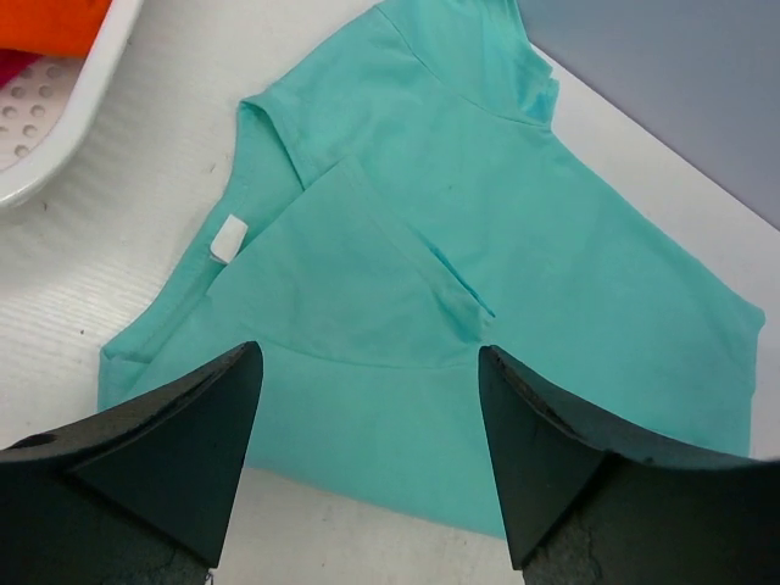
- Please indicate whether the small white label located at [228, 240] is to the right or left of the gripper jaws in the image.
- Left.
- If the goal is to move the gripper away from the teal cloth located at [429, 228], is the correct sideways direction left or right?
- Left.
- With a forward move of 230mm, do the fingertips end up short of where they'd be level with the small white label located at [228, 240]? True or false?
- False.
